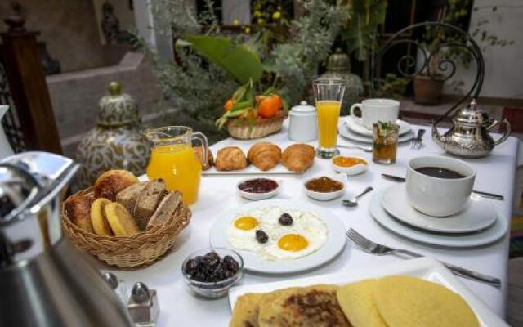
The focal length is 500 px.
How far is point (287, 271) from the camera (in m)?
0.629
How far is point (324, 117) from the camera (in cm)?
103.6
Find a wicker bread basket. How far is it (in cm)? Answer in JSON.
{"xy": [129, 244], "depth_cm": 62.6}
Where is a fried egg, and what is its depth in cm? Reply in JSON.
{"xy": [278, 233], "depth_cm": 71.4}
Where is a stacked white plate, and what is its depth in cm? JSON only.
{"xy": [438, 228], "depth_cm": 69.5}
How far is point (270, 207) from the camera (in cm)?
78.4
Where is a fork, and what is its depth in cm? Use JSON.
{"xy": [387, 249], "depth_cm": 67.5}
